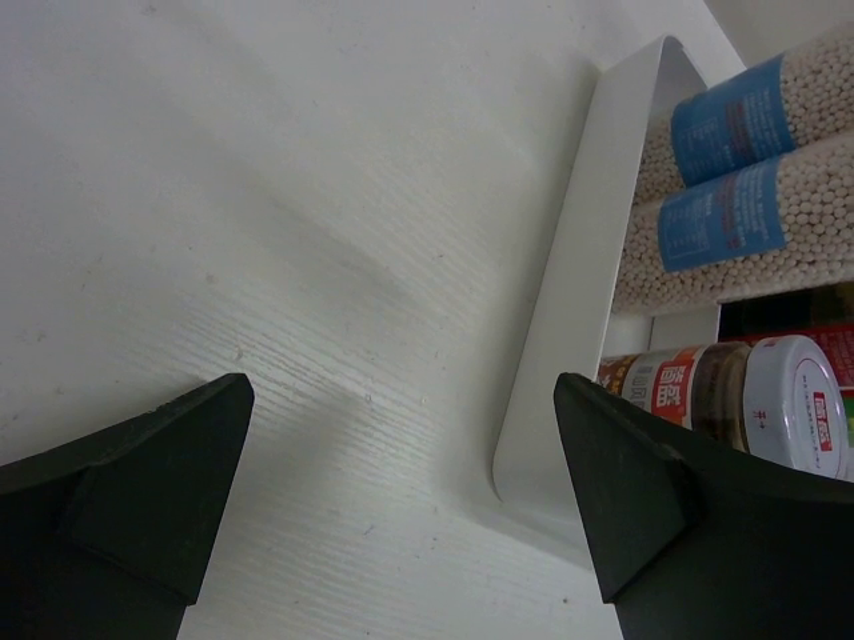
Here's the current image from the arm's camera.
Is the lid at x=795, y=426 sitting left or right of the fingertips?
Right.
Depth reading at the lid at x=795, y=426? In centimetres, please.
Around 17.0 cm.
